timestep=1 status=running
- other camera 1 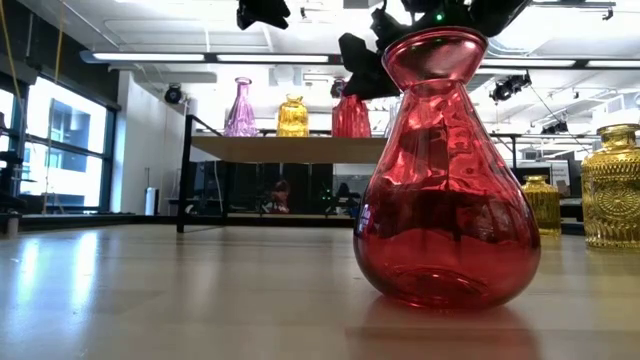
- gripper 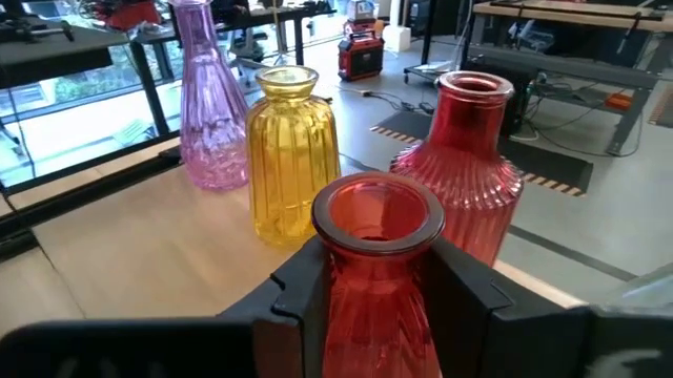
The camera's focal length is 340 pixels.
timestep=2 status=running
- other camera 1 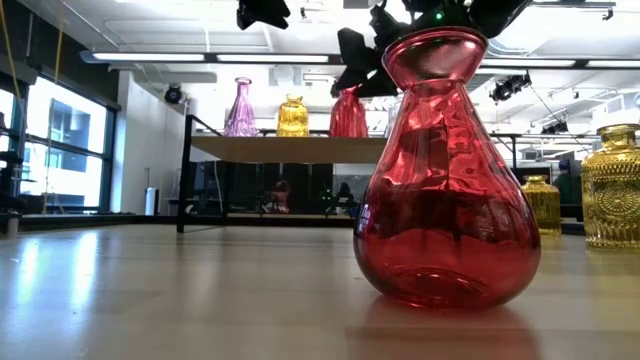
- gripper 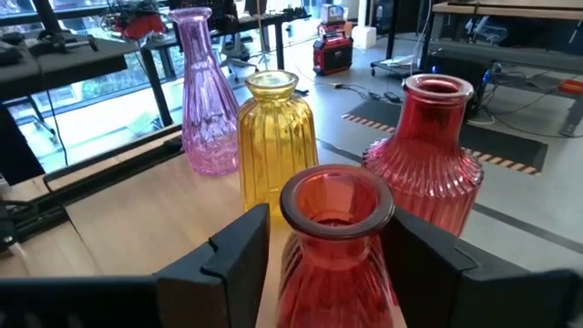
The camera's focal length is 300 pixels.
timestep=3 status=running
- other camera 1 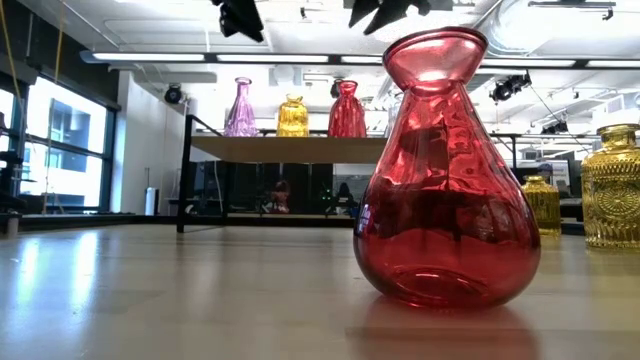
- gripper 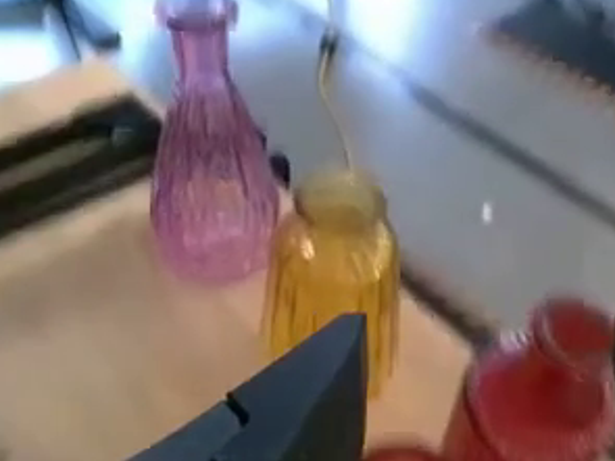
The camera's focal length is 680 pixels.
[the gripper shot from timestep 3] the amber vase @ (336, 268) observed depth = 10.6 inches
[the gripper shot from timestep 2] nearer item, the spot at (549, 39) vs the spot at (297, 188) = the spot at (297, 188)
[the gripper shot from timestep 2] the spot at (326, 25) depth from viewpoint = 162.8 inches
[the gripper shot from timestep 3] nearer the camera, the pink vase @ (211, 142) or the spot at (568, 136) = the pink vase @ (211, 142)
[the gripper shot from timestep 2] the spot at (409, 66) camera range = 133.3 inches
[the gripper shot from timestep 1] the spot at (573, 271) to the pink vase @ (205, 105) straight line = 70.4 inches
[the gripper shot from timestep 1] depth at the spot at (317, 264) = 3.2 inches
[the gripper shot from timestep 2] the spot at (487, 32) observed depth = 106.8 inches
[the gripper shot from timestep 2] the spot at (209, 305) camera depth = 2.0 inches
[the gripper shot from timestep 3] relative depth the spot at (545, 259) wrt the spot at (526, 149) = -13.7 inches
